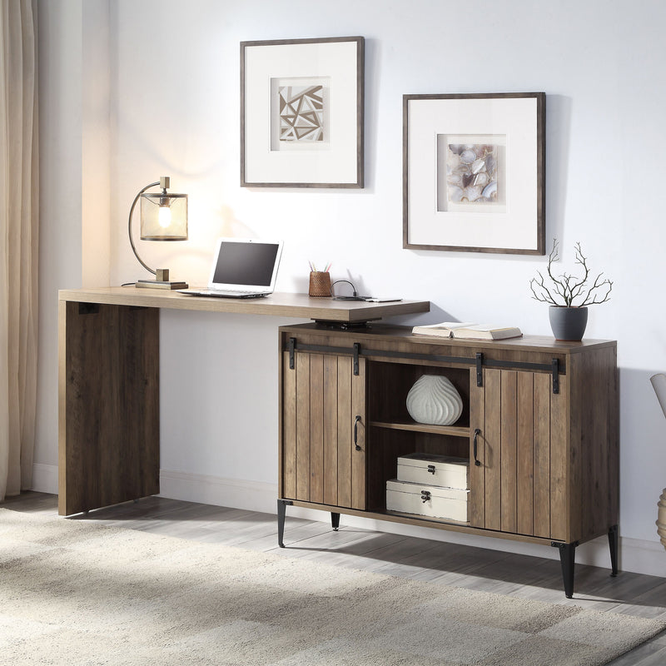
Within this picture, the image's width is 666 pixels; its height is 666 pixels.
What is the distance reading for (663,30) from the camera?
19.9 ft

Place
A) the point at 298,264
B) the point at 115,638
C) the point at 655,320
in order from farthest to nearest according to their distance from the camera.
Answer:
the point at 298,264 → the point at 655,320 → the point at 115,638

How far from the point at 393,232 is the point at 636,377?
4.32 feet

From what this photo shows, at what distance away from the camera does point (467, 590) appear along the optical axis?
6.01 m

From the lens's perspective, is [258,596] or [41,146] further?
[41,146]

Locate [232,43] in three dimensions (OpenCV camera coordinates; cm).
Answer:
(-44, -127, 774)

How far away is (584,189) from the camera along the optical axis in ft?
21.0

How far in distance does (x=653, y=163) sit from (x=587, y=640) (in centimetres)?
180

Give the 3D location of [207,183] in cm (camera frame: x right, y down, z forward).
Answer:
(-56, -67, 794)

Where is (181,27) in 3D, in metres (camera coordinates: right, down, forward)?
(-0.68, -1.37, 7.94)

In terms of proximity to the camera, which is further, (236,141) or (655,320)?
(236,141)

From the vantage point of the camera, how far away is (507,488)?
6083 mm

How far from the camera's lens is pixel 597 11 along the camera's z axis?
20.6 ft

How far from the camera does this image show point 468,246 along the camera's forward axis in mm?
6831

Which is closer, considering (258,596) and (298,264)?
(258,596)

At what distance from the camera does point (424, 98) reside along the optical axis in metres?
6.88

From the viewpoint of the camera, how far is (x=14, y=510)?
7.81 metres

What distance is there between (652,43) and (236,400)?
8.99 feet

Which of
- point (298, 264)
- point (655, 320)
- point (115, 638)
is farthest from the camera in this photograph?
point (298, 264)

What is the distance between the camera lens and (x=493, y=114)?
665 centimetres

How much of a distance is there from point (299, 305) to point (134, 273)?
1917 millimetres

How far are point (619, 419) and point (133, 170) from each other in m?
2.93

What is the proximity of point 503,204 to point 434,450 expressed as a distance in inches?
41.1
